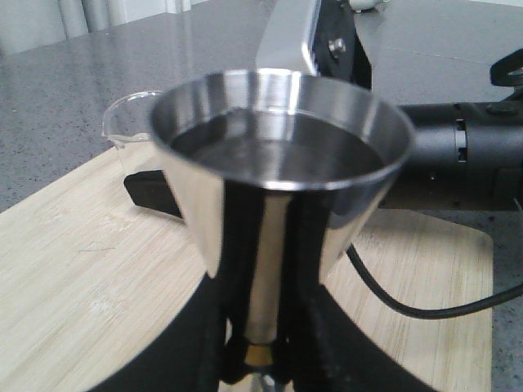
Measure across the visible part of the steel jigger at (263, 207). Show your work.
True span: about 7.1 cm
Edge pixels: (263, 375), (264, 70)
Apparent span = sqrt((264 - 263)^2 + (375 - 70)^2) = 305 px
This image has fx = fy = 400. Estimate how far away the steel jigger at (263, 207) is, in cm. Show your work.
Distance from the camera = focal length * true span / apparent span = 400 * 7.1 / 305 = 9.3 cm
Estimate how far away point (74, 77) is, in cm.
49.9
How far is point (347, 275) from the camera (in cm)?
22.1
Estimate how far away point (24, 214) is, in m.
0.253
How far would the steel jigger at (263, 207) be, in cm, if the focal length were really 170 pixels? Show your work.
Distance from the camera = focal length * true span / apparent span = 170 * 7.1 / 305 = 4.0 cm
